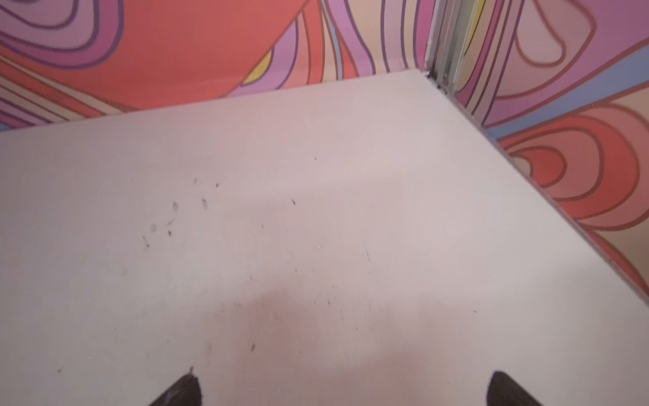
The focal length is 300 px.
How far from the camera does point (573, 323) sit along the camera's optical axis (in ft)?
0.566

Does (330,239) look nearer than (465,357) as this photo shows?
No

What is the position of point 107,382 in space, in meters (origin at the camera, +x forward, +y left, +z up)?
(0.168, 0.118, -0.092)

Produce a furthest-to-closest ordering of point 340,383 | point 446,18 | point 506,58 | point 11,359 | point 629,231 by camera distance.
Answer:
point 446,18 → point 506,58 → point 629,231 → point 11,359 → point 340,383

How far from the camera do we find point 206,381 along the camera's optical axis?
0.164 meters

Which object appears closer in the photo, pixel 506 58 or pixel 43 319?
pixel 43 319

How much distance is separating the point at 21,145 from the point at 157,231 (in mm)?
209

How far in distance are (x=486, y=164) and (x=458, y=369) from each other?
0.190 m

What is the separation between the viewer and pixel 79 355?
0.179 m

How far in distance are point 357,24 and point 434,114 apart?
151 millimetres

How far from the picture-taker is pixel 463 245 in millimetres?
215

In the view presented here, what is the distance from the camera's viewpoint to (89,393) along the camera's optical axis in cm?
16.5

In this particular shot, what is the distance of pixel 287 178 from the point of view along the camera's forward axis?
0.274 m

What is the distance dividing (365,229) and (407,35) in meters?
0.299

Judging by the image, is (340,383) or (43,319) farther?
(43,319)

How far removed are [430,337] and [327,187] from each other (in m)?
0.141

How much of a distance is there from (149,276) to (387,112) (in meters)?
0.274

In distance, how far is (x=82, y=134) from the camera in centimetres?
33.6

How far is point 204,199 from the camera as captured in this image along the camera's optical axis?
0.260 meters

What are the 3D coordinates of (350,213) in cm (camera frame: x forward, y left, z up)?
(24.1, -2.2, -0.9)

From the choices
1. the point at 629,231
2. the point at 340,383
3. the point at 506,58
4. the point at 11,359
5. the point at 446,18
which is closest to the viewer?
the point at 340,383

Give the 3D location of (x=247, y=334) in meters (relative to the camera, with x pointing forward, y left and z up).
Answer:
(0.180, 0.046, -0.075)

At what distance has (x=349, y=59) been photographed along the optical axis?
1.344ft
